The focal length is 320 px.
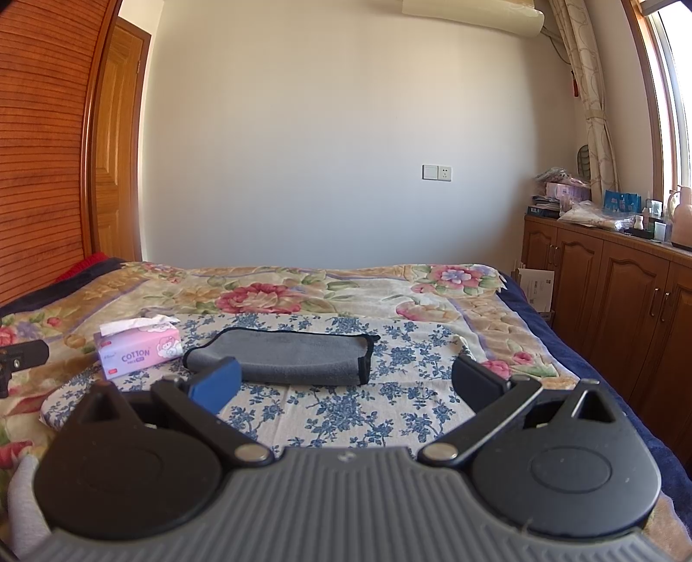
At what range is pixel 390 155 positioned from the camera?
5.512 feet

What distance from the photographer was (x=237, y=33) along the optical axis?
1.48 meters

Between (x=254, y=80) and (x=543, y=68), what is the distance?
1.84m

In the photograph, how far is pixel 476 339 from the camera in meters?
0.63

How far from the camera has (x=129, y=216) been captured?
1.70 metres

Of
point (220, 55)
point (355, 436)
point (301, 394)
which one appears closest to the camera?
point (355, 436)

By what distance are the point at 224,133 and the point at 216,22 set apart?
2.825 ft

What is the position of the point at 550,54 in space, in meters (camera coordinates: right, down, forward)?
(1.339, -1.515, 1.382)

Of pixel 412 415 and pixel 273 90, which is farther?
pixel 273 90

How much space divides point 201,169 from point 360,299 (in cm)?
146.8

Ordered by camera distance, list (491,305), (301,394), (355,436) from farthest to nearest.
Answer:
(491,305) → (301,394) → (355,436)

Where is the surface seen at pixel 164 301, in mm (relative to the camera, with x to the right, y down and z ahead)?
(-540, 54, 831)

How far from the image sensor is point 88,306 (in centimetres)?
66.2

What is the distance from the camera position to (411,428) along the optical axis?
353 millimetres

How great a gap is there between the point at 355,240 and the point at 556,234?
1.11m

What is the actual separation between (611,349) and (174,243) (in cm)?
243.2

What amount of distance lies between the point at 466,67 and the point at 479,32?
12.25 inches

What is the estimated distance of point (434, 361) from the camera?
519 millimetres

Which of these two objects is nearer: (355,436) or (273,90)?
(355,436)

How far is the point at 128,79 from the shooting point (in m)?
1.39

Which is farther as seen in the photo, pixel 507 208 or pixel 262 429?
pixel 507 208

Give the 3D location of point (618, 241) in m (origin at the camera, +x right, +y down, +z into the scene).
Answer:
(1.033, -0.157, 0.889)

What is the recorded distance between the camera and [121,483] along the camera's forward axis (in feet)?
0.12
